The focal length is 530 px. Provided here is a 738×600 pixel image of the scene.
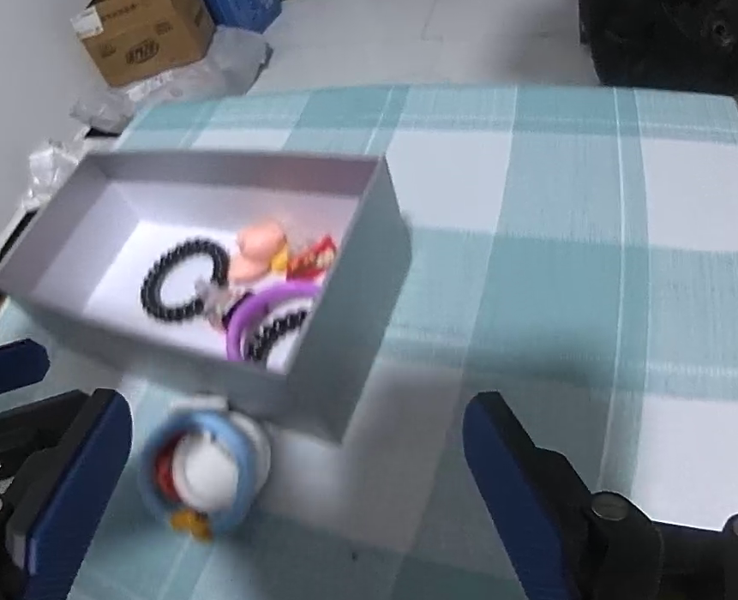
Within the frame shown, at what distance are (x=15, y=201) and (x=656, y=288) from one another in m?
1.19

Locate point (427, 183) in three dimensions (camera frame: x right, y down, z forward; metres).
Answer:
(0.031, -0.060, 0.271)

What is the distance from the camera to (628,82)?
41.4 cm

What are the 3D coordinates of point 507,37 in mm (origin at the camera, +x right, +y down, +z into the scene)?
(322, -565, 1034)

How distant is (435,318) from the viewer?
0.22m

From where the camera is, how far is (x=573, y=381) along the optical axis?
192 millimetres

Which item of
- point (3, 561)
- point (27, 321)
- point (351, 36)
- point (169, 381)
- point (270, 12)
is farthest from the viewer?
point (270, 12)

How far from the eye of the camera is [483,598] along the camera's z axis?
155 mm

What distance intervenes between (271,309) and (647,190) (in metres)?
0.19

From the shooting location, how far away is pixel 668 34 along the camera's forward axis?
13.16 inches

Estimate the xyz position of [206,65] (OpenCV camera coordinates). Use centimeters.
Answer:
(-34.8, -51.2, 103.5)

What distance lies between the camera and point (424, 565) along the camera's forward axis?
0.17 m

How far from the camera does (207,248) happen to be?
0.27m

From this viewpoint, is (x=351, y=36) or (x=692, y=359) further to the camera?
(x=351, y=36)

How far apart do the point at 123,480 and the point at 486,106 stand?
0.912ft

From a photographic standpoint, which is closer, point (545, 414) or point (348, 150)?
point (545, 414)

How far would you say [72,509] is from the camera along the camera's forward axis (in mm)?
74

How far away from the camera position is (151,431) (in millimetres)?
222

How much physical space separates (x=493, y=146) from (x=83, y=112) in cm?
111.7

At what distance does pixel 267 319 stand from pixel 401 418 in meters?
0.08

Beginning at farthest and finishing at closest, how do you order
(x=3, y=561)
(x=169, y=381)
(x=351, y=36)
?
(x=351, y=36) > (x=169, y=381) > (x=3, y=561)

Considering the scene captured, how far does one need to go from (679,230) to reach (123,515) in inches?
10.95

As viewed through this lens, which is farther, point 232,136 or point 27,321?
point 232,136
